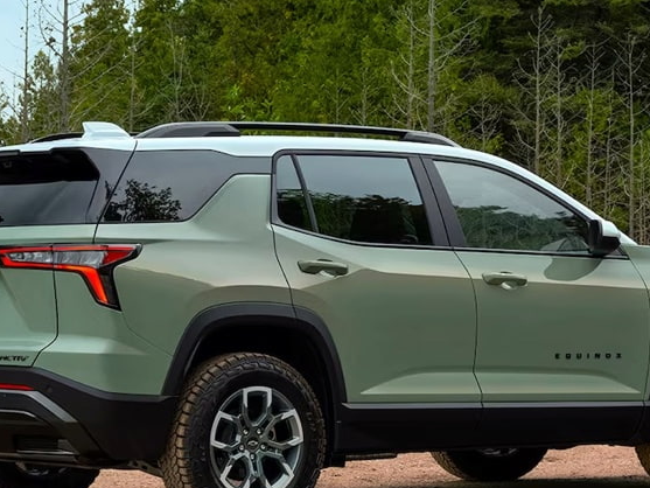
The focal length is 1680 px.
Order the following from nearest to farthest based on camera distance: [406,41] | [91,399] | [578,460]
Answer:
[91,399] < [578,460] < [406,41]

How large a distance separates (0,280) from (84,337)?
500 millimetres

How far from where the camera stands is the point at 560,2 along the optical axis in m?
52.2

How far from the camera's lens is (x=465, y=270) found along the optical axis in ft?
26.0

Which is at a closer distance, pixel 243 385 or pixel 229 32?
pixel 243 385

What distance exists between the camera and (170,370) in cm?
697

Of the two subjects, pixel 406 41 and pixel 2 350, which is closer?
pixel 2 350

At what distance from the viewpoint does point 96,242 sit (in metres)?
6.91

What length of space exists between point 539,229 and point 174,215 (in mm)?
2136

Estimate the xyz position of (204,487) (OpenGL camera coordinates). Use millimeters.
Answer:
(-503, -1019, -7044)

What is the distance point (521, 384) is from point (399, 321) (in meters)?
0.81

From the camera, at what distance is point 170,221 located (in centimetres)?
715

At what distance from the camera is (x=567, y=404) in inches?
324

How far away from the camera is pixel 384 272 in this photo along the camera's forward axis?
7630 mm

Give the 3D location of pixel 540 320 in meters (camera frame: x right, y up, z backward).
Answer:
(1.05, -0.37, -8.18)

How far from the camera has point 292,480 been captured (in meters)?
7.30

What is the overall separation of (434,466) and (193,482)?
14.3 feet

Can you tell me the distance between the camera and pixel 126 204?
23.3 feet

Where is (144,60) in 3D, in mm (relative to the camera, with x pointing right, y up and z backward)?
(-5562, 5652, -51737)

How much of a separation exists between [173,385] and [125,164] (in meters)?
0.99

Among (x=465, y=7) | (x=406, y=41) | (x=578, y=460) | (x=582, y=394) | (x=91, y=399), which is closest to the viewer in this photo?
(x=91, y=399)

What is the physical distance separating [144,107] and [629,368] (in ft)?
145
